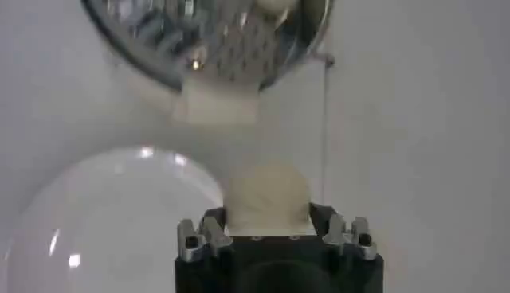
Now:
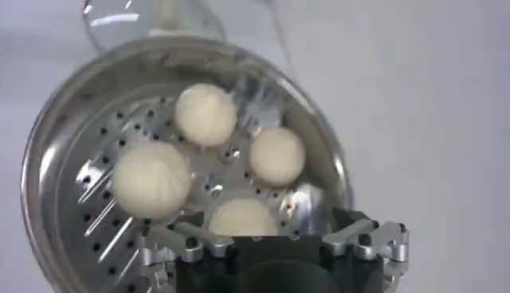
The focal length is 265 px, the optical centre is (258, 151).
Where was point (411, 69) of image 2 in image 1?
out of view
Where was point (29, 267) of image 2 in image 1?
[56, 41]
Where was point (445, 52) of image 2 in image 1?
out of view
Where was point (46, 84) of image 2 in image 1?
out of view
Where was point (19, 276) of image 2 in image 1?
[48, 45]
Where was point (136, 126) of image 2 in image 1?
out of view
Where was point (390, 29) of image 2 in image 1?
out of view
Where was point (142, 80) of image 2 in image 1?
out of view
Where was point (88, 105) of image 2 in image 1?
out of view
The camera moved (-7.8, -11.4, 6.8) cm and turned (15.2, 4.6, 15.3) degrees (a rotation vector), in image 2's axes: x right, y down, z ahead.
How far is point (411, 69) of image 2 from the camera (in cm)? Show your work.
In image 1: out of view, so can't triangulate
Estimated depth ≈ 44.4 cm
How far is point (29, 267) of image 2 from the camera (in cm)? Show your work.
In image 1: (56, 41)
Lens distortion: small
Without the rotation = (56, 41) rotated by (-15.2, -4.6, -15.3) degrees = (17, 171)
Parallax in y = 171 − 267 = -96 px
Pixels from centre = 171 − 151 = 20 px
Depth = (focal length × move down − pixels from centre × move ahead) / parallax = (265 × (-11.4) − 20 × 6.8) / (-96) = (-3021 − 136) / (-96) = -3157 / (-96) = 32.9 cm
